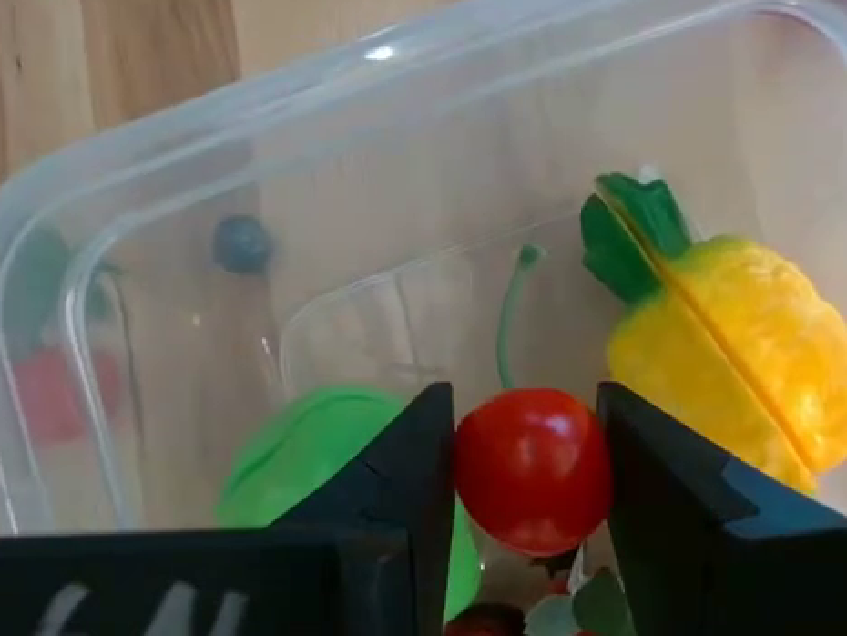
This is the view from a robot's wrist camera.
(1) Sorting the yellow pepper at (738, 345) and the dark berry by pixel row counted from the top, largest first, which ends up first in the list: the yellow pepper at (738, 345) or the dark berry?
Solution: the yellow pepper
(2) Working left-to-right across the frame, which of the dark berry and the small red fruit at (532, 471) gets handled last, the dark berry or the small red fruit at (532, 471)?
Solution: the small red fruit
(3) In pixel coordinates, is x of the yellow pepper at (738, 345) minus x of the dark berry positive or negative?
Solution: positive
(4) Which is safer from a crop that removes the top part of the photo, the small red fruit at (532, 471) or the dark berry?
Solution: the small red fruit
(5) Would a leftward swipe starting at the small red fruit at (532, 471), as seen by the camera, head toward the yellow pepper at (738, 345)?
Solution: no
